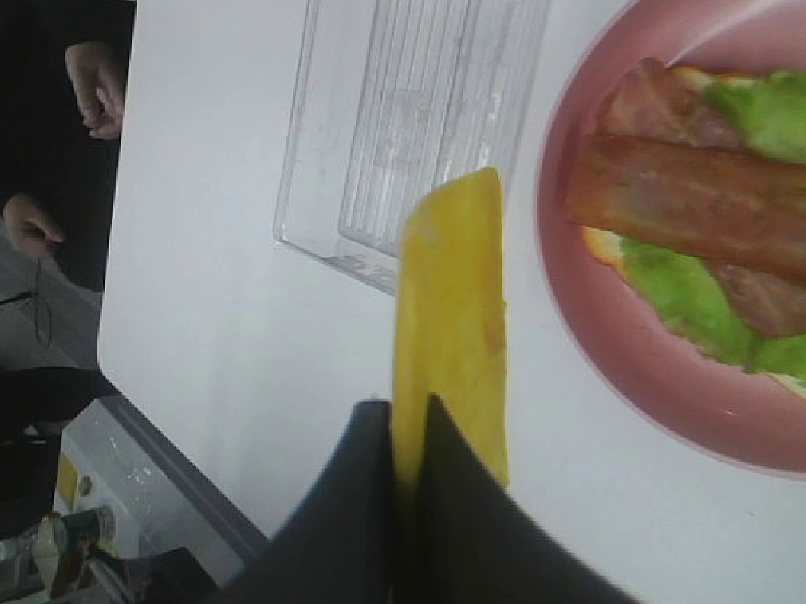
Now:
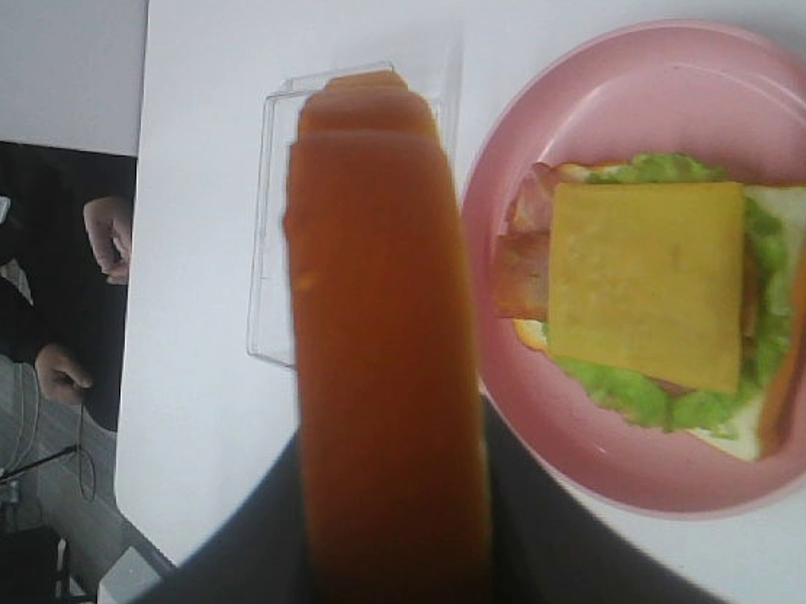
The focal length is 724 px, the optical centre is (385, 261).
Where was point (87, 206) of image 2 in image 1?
[70, 50]
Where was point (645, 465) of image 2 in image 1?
[718, 399]
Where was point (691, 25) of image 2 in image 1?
out of view
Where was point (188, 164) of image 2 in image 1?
[197, 15]
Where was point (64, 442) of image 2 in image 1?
[20, 287]
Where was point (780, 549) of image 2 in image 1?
out of view
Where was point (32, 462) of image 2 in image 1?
out of view
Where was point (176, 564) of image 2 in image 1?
[166, 431]
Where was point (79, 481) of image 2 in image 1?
[35, 327]
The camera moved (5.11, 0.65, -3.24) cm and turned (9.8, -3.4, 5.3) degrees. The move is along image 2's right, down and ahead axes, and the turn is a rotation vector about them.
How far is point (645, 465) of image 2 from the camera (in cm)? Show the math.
Match in image 1: (718, 399)
Lens distortion: small
Without the rotation = (718, 399) rotated by (-9.8, 3.4, -5.3) degrees = (807, 503)
Disparity in x = 807 - 645 = 162 px
Pixels from centre = 807 - 385 = 422 px
Depth = (focal length * move right - pixels from centre * move ahead) / disparity = (724 * 5.11 - 422 * (-3.24)) / 162 = (3699.64 - (-1367.28)) / 162 = 5066.92 / 162 = 31.3 cm
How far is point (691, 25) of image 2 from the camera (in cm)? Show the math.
Match in image 1: out of view, so can't triangulate
Estimated depth ≈ 29.4 cm
